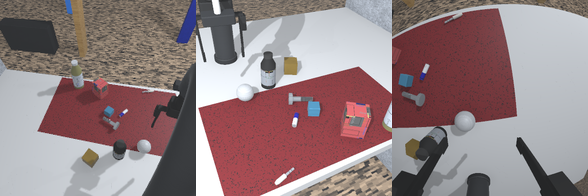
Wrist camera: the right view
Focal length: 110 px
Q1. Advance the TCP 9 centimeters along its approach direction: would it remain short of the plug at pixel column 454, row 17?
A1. yes

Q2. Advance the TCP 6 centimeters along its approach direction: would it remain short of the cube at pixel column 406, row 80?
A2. yes

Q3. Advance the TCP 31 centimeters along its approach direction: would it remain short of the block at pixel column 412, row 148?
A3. no

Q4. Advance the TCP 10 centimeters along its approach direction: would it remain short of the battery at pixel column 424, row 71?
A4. yes

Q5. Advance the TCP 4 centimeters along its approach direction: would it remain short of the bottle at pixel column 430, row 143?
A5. yes

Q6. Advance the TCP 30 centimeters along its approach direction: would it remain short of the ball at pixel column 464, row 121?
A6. no

